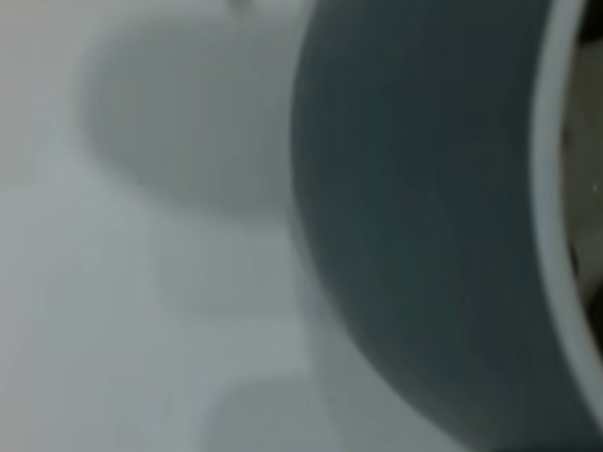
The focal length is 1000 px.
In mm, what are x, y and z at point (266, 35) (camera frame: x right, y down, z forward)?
(-5, -29, 152)

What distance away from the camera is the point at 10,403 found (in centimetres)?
15.1

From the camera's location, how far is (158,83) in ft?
0.492

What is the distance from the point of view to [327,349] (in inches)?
6.23

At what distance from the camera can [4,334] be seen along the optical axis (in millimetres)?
150

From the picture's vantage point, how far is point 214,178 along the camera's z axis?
15.3cm

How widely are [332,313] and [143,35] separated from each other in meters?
0.051

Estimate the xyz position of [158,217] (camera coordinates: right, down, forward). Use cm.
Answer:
(-2.2, -0.1, 15.2)

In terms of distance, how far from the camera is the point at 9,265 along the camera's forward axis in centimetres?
14.9

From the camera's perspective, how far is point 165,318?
15.4cm

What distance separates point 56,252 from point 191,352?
0.025 metres

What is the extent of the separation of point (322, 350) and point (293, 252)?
1.7 cm

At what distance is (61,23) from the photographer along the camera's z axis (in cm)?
14.7

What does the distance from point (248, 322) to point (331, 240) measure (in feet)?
0.070

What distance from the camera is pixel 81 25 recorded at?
0.484 ft

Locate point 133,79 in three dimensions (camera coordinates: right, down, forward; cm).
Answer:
(-2.5, -2.1, 14.9)

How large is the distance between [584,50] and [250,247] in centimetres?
6.1
